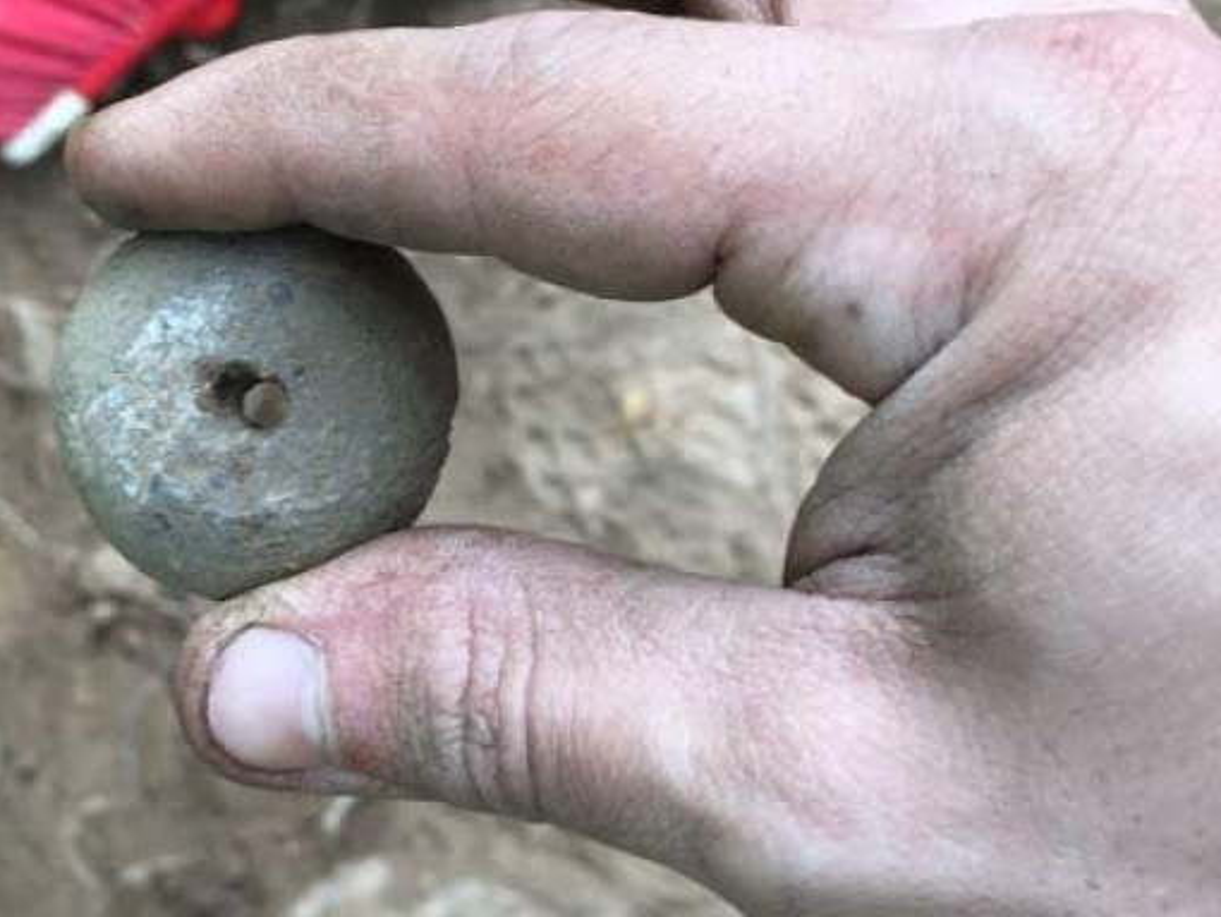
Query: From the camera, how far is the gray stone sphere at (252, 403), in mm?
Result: 258 mm
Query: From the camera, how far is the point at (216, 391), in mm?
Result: 256 mm
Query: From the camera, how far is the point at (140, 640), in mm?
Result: 373 mm
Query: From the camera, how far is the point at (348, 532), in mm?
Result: 257 mm
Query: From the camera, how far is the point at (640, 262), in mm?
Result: 231 mm
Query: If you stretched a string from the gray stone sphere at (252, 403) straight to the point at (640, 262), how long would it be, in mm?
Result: 44 mm
